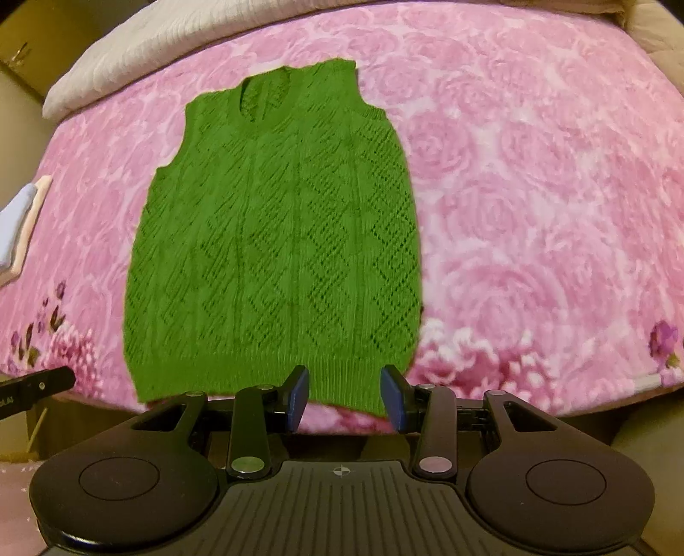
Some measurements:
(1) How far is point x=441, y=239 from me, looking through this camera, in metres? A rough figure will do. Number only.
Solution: 0.34
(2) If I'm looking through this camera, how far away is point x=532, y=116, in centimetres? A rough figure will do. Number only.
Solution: 36
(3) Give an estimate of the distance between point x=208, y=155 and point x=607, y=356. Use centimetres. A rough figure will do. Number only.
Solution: 61
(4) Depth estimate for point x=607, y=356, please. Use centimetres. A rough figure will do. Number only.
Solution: 26
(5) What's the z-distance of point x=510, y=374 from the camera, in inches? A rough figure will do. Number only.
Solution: 11
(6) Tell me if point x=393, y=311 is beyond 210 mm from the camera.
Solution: yes
